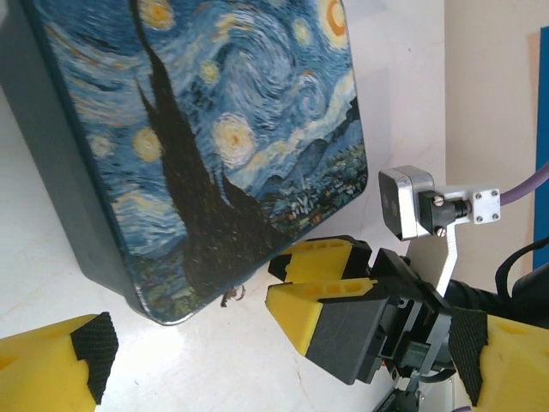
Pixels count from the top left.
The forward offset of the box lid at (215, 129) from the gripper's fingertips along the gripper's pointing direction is 0.065 m.
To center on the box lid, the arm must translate left.
